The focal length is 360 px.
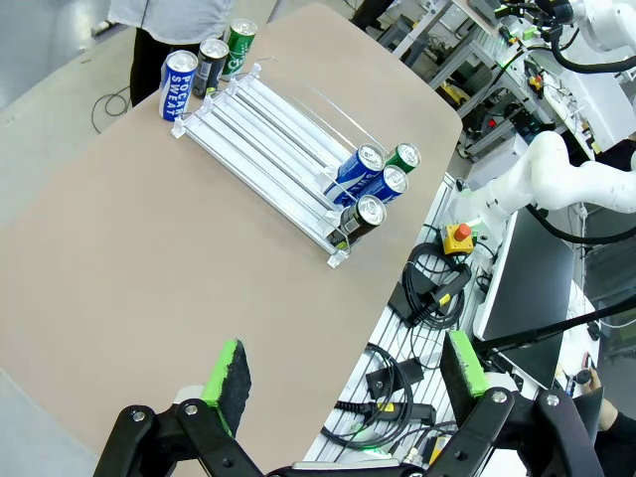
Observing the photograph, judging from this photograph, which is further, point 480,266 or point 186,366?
point 480,266

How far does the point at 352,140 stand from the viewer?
76.3 cm

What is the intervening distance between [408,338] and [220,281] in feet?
1.641

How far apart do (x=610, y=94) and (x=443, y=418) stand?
2252 mm

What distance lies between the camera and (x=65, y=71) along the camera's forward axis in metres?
1.397

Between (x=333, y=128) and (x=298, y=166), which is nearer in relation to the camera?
(x=298, y=166)

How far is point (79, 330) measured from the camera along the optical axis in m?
0.420

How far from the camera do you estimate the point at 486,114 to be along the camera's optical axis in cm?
252.7

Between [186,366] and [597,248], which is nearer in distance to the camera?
[186,366]

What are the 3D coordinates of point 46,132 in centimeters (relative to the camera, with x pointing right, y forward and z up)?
(-125.8, 127.4, 51.2)

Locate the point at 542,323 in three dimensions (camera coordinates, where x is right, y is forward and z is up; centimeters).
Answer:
(70.5, 96.1, -25.2)

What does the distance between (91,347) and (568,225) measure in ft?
12.566

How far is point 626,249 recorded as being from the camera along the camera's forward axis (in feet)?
8.017

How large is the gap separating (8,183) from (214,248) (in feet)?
4.400

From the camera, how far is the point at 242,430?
1.558ft

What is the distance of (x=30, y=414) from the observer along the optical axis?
938 millimetres

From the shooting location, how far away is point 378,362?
30.15 inches

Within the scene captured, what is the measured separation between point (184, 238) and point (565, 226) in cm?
358.1

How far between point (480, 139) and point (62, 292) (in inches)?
105.69

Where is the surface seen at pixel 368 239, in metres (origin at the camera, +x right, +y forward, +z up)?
(0.098, 0.691, 0.006)

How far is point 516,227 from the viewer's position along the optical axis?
1.064m

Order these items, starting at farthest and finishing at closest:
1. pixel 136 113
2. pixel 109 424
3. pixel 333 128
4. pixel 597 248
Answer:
pixel 597 248 → pixel 333 128 → pixel 136 113 → pixel 109 424

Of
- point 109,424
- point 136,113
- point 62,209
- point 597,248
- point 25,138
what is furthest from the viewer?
point 597,248
